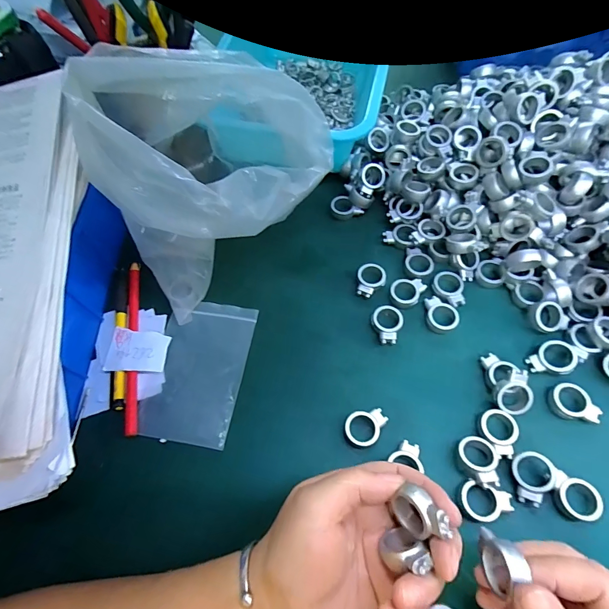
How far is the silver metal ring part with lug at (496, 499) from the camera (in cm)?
25.3
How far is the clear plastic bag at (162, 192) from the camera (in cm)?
29.8
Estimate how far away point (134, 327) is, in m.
0.329
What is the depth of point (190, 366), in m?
0.317
